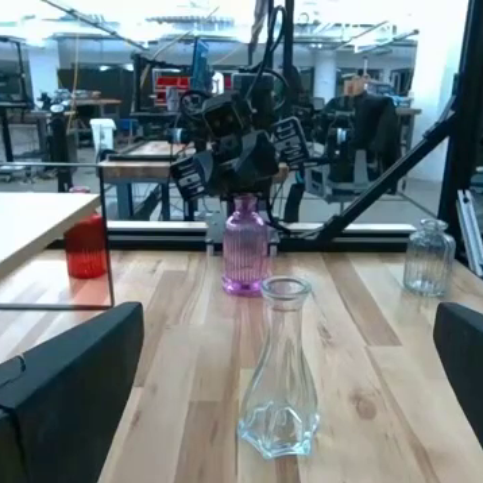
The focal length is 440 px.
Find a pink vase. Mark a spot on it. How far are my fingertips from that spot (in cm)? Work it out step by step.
Where the fingertips would meet: at (295, 323), depth ≈ 11.0 cm
Pink vase: at (244, 238), depth ≈ 58.0 cm
Ahead = object depth - fingertip depth = 58.0 - 11.0 = 47.0 cm
Right of the fingertips ≈ -2.4 cm
Down from the fingertips ≈ -3.0 cm
Distance = √(ahead² + right² + down²) = √(47.0² + (-2.4)² + (-3.0)²) = 47.2 cm
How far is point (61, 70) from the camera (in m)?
4.185
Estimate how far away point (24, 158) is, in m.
4.239
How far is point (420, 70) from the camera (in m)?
4.051
